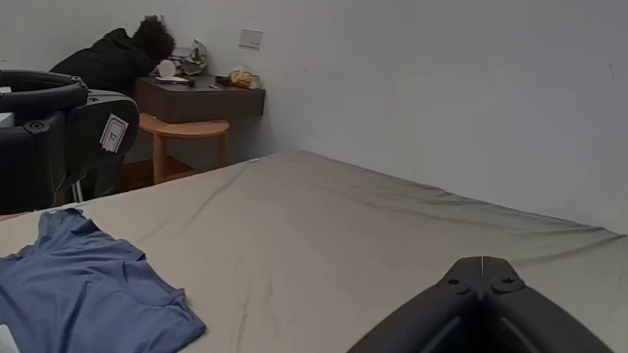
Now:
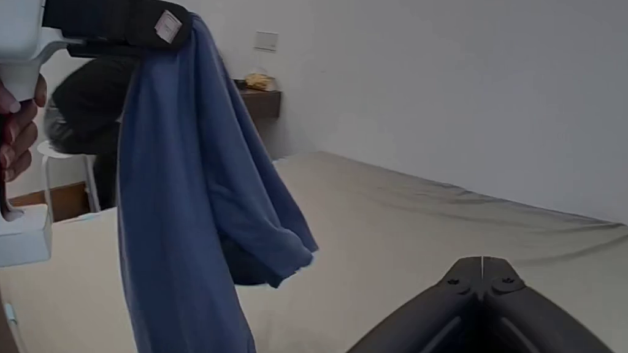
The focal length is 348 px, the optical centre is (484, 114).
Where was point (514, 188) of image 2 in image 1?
[494, 190]
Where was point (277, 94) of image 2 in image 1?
[261, 92]
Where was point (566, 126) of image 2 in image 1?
[547, 129]
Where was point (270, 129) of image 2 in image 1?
[253, 127]
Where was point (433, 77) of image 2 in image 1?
[415, 78]
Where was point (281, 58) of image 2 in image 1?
[265, 56]
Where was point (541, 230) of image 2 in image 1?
[520, 232]
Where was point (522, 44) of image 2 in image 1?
[504, 47]
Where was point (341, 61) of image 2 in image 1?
[324, 61]
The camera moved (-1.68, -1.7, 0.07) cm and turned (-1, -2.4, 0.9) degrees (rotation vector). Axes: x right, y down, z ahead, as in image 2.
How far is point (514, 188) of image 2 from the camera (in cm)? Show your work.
Same point in image 1: (494, 190)
Lens distortion: small
With the camera's turn undone = (494, 190) rotated by (1, 2.4, -0.9) degrees = (510, 184)
Disparity in x = 510 - 514 = -4 px, too small to triangulate
Depth ≈ 143.7 cm
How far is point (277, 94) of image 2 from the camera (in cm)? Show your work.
Same point in image 1: (261, 92)
Lens distortion: too large to triangulate
Depth ≈ 159.9 cm
